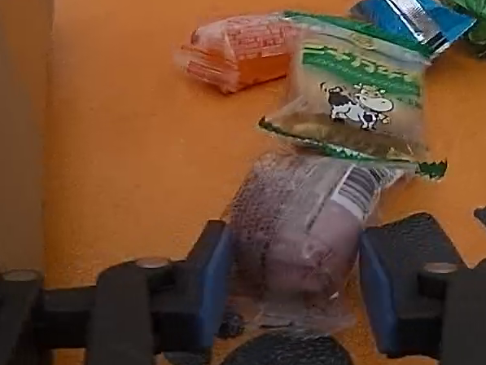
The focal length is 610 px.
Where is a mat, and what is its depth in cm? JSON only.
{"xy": [141, 138], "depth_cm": 21.4}
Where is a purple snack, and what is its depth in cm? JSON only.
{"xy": [304, 231], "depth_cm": 14.1}
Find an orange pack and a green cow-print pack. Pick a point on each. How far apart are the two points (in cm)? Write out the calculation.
Orange pack: pixel (236, 59), depth ≈ 22.8 cm
Green cow-print pack: pixel (352, 97), depth ≈ 20.0 cm
Difference across the image ≈ 4.4 cm
Depth difference = 22.8 − 20.0 = 2.8 cm
Straight-line distance = √(difference across the image² + depth difference²) = √(4.4² + 2.8²) = 5.2 cm
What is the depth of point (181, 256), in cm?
17.2
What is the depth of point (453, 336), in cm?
7.9
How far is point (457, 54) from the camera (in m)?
0.272
